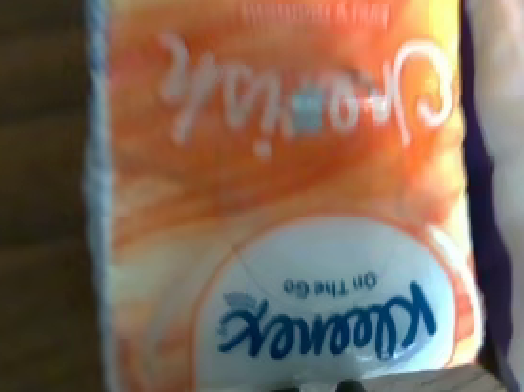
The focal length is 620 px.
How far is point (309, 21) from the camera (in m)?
0.077
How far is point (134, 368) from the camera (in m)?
0.076
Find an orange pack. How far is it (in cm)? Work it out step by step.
Position in the image: (279, 204)
Edges: (92, 130), (459, 109)
Apparent size = sqrt((459 - 92)^2 + (130 - 109)^2) = 368 px
Physical size ≈ 4.7 cm
Depth = focal length * physical size / apparent size = 620 * 4.7 / 368 = 7.9 cm
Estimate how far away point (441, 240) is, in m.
0.082
